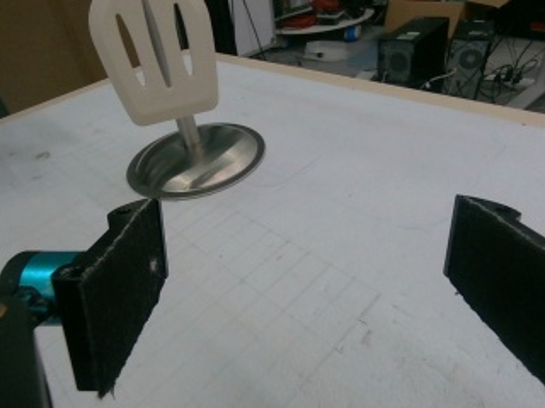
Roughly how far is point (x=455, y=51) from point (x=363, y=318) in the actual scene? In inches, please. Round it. 64 in.
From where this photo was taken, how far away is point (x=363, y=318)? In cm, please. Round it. 22 cm.
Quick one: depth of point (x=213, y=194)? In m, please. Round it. 0.34 m.
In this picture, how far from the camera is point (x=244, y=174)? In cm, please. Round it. 35 cm.
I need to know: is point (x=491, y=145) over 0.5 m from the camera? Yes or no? No.
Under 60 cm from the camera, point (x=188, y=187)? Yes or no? Yes.
